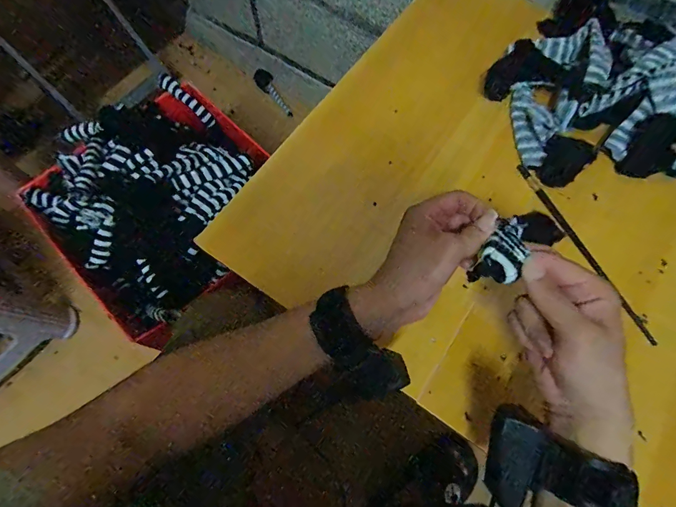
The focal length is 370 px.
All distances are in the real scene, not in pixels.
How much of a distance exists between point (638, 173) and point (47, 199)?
2.994ft

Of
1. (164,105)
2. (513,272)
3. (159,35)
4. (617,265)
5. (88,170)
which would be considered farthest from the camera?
(159,35)

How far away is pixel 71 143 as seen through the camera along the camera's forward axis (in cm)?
67.9

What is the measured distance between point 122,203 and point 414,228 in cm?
45.5

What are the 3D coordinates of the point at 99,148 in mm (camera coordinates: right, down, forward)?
(-368, -163, 565)

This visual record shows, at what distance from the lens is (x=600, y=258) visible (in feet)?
1.357

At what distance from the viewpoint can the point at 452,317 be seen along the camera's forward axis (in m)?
0.384

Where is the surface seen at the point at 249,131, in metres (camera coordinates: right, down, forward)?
(-0.317, -0.437, 1.310)

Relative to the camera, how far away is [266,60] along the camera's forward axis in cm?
116.6

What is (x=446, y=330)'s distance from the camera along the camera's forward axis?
1.243 feet

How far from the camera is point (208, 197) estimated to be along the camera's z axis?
0.569 meters

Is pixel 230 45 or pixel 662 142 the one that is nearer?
pixel 662 142

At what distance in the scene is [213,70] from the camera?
1186mm

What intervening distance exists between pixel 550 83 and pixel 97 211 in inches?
25.92

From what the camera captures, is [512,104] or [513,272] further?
[512,104]

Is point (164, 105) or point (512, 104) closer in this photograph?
point (512, 104)

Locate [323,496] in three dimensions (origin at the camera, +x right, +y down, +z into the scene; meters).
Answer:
(-0.012, 0.202, 0.303)

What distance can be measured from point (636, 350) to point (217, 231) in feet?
1.539

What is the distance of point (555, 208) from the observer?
0.435m

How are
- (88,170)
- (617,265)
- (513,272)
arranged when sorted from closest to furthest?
1. (513,272)
2. (617,265)
3. (88,170)

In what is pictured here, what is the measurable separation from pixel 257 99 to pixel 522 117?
100.2 centimetres

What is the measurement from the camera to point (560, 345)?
25.3cm

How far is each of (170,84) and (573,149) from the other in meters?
0.675
